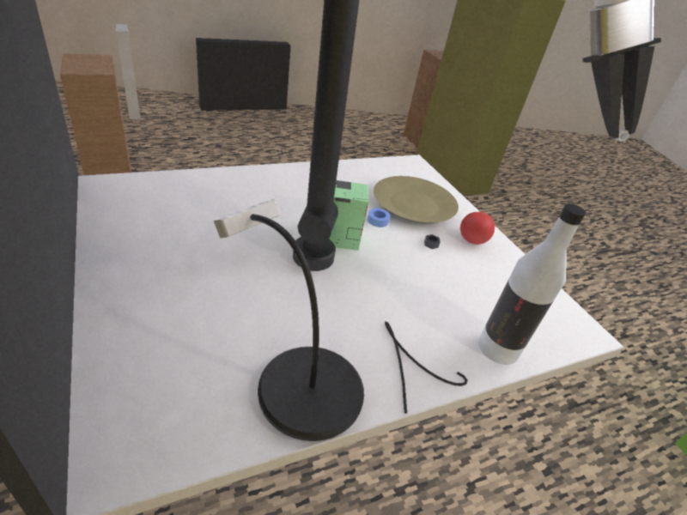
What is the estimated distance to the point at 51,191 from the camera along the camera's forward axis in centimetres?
71.9

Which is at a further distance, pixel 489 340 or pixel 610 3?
pixel 489 340

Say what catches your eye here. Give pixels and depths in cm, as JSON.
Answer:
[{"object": "nut", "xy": [432, 241], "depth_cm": 102.5}, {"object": "plate", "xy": [416, 198], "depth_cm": 119.0}, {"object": "box", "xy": [349, 214], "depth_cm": 92.7}]

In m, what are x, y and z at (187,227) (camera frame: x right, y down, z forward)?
(-0.332, -0.063, 0.962)

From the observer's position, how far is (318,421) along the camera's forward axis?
0.637 meters

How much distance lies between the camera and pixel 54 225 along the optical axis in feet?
2.294

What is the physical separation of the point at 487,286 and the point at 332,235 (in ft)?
1.130

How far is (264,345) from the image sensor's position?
29.49 inches

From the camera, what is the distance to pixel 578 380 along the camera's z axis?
6.480 ft

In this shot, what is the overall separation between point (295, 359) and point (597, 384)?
177.4 centimetres

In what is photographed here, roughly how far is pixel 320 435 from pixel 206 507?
98.1 centimetres

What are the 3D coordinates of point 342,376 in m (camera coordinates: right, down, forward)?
(-0.002, 0.185, 0.702)

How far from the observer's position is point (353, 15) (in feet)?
2.108

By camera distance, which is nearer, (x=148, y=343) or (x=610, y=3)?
(x=610, y=3)

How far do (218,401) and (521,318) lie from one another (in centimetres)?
48.5

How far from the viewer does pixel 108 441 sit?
0.591 m

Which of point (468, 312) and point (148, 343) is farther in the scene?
point (468, 312)

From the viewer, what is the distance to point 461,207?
3.932ft
